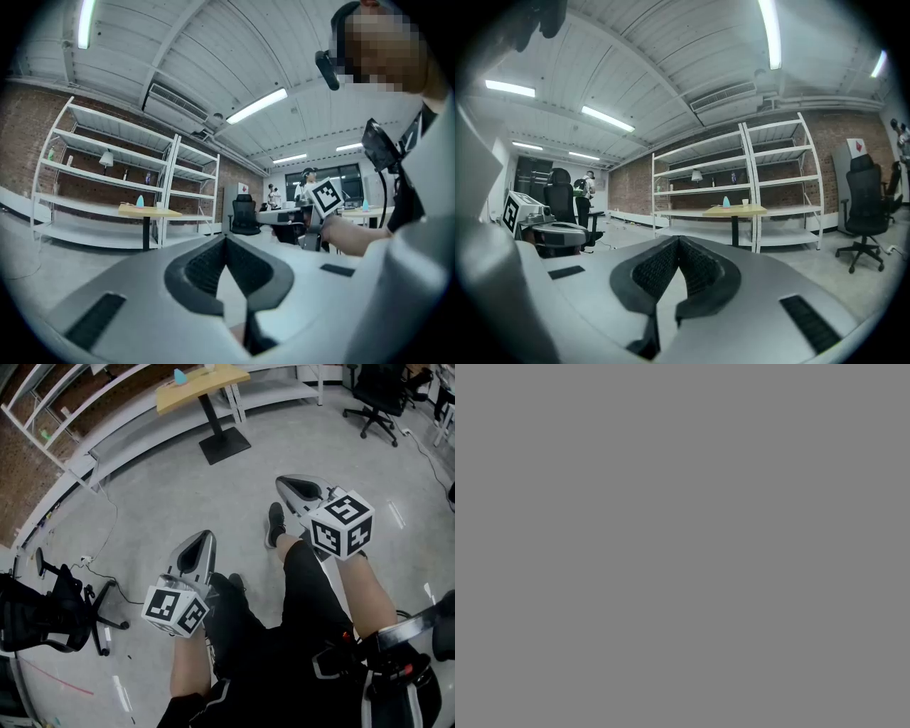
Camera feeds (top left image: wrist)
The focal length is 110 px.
Find the distance between the table at column 149, row 211 and the camera. Report lengths in m. Just the number.
0.87
Depth comparison between the point at column 232, row 145 and the point at column 293, row 113: which is farther?
point at column 232, row 145
What's the depth to the point at column 286, row 114, in m? Just the number.
2.07
Please report the distance between the lens and the point at column 194, row 197. Report lengths in m. Just the number.
2.54
What's the range from the camera to the point at column 292, row 132, in m? Just the number.
2.63
So how far is the point at column 292, row 132 from the table at column 149, row 211, in m? Just the number.
3.54
Figure out whether the point at column 311, row 157 or the point at column 287, row 194 is nearer the camera.
point at column 311, row 157
